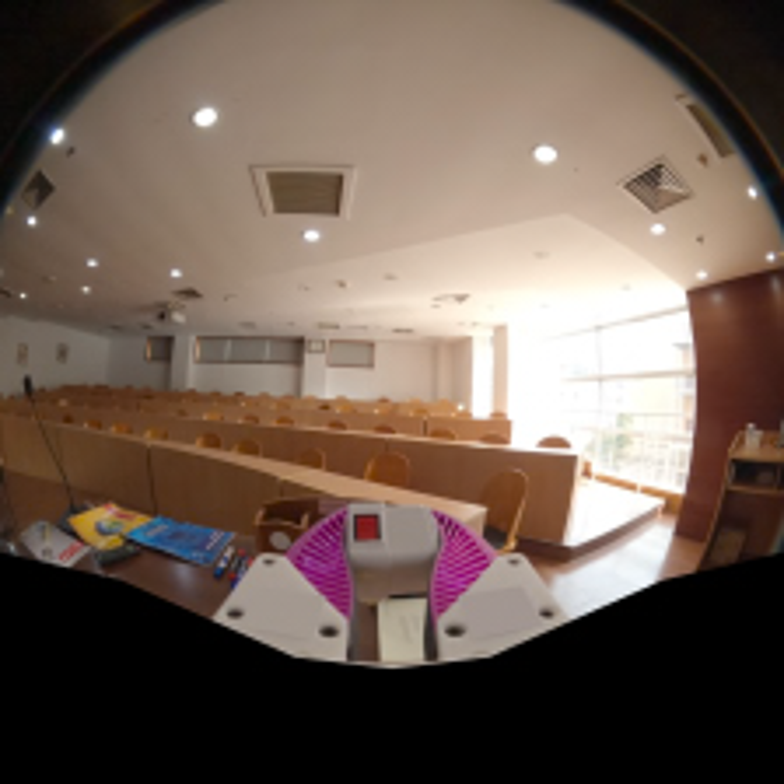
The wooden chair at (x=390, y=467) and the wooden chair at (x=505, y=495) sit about 104.1 centimeters from each other.
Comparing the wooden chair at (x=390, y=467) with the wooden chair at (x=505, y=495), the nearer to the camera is the wooden chair at (x=505, y=495).
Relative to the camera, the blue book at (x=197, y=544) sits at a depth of 58.0 centimeters.
